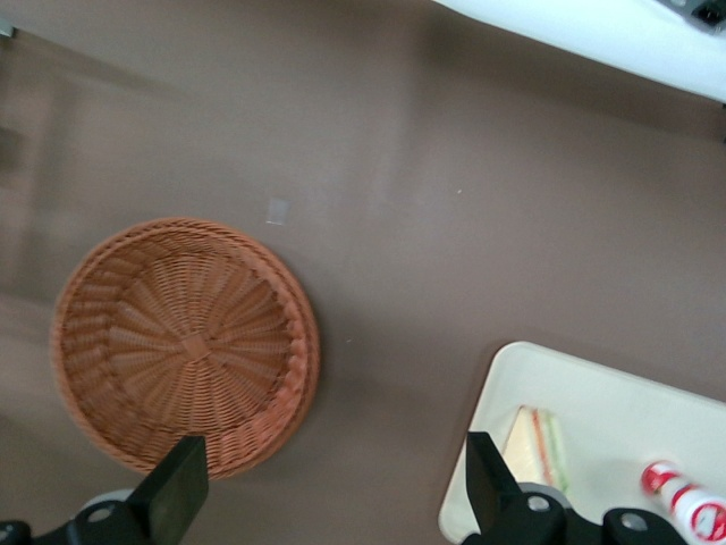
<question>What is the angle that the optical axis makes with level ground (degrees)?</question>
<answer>87</answer>
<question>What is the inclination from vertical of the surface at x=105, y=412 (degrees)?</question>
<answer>28</answer>
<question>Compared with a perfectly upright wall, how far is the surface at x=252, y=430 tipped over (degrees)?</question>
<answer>34</answer>
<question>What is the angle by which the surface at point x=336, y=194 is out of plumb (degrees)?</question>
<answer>90</answer>
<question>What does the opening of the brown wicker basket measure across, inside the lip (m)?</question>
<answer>0.274</answer>
